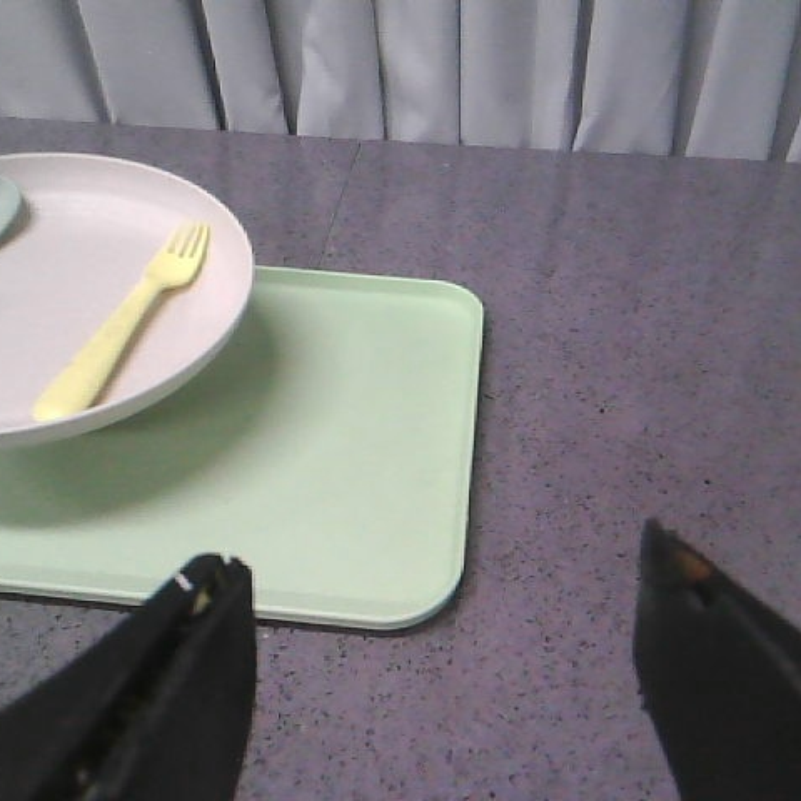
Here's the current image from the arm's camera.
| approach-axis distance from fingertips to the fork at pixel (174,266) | 38 cm. |
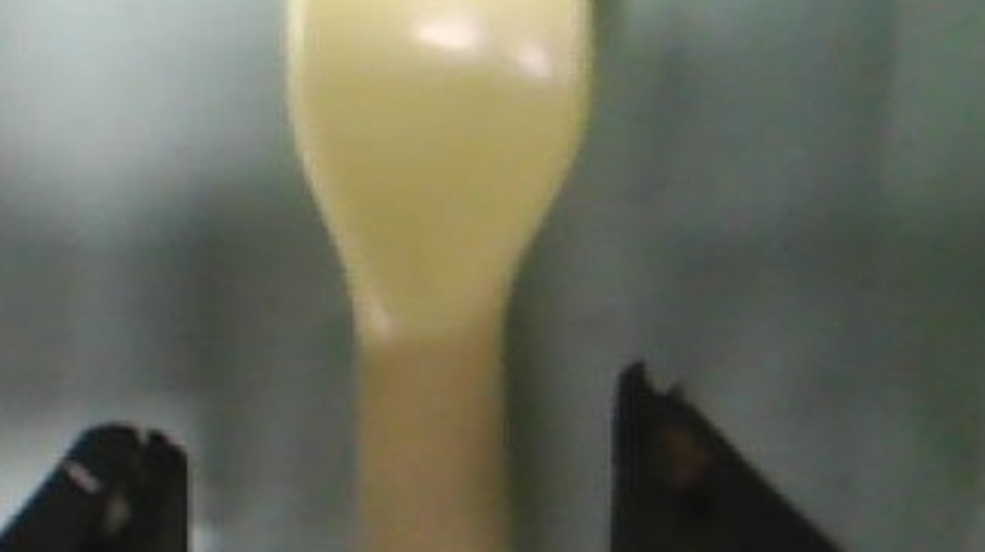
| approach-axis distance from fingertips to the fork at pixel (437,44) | 2 cm. |
